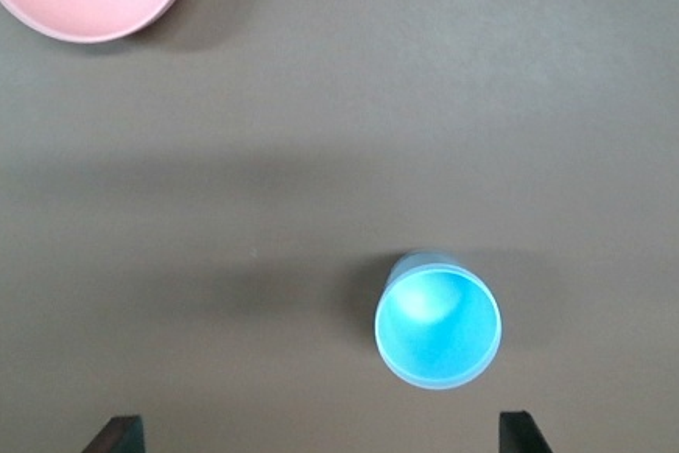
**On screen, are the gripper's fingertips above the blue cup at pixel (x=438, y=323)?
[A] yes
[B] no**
B

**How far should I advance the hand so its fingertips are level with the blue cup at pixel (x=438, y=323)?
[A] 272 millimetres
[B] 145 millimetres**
A

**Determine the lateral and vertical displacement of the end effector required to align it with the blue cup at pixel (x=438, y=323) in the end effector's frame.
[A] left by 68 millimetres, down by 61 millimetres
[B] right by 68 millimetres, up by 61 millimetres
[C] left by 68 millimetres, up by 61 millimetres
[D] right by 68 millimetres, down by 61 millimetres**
D

